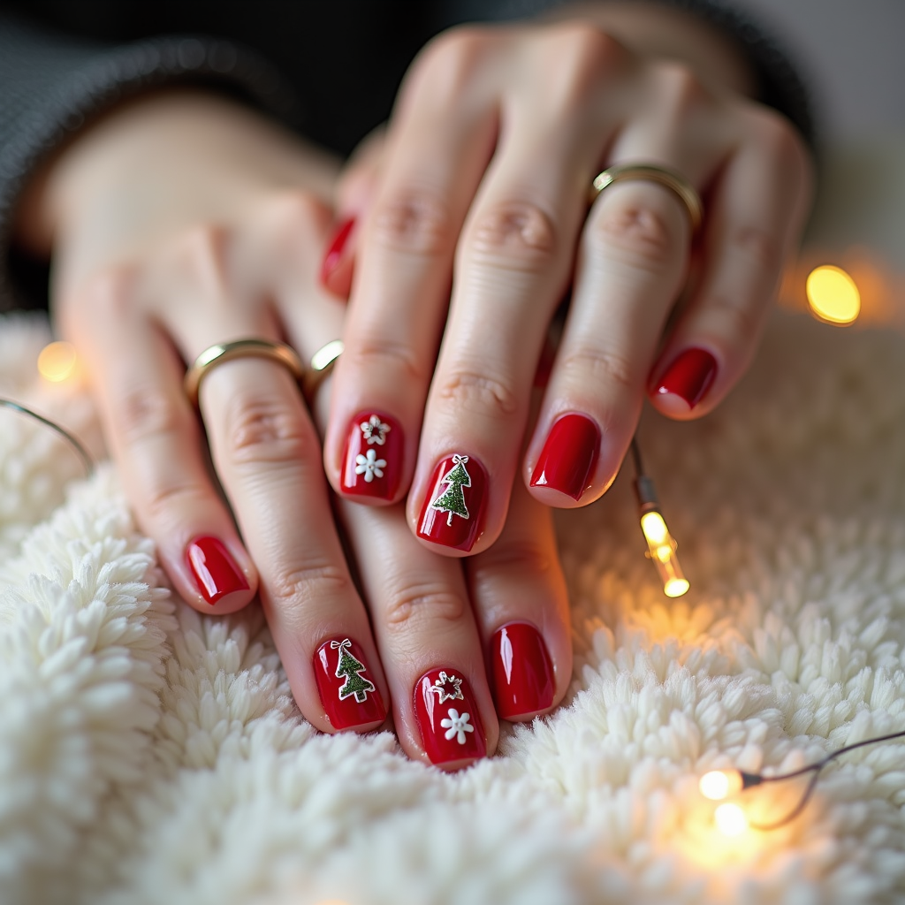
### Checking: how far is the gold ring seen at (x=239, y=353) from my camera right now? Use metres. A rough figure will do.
approximately 0.22 metres

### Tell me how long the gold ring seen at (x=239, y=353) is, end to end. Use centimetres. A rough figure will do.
approximately 2 centimetres

